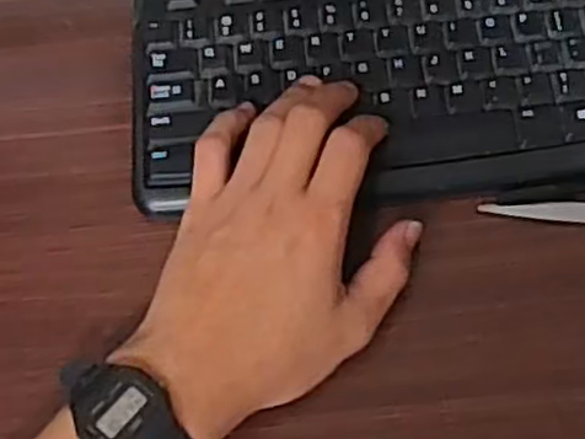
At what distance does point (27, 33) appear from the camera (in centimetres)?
54.4

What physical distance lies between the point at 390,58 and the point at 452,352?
0.155 metres

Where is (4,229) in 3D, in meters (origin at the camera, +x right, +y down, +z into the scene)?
(-0.150, 0.004, 0.470)

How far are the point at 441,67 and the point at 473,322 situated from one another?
0.134m

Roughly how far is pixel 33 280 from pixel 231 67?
14.7cm

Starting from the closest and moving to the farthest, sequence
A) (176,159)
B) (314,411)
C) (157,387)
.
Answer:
(157,387)
(314,411)
(176,159)

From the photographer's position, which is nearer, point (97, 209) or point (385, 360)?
point (385, 360)

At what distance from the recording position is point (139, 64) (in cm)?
46.1

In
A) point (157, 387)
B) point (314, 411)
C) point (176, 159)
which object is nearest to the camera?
point (157, 387)

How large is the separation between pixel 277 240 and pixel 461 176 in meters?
0.112

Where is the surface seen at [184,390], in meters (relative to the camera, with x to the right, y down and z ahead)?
(-0.042, 0.068, 0.364)

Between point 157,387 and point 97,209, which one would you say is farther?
point 97,209

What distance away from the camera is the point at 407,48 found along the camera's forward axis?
445 millimetres

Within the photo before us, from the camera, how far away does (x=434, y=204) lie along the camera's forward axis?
1.422 feet

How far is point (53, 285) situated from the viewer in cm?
45.0

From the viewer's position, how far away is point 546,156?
0.424 metres

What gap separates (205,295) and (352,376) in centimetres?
8.1

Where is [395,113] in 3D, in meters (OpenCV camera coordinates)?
(0.053, -0.055, 0.434)

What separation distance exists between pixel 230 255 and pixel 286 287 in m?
0.029

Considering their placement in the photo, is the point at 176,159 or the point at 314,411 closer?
the point at 314,411

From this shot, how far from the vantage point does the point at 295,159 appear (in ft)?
1.269

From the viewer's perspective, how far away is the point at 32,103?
1.701 ft

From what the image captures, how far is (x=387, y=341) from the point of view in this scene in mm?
409
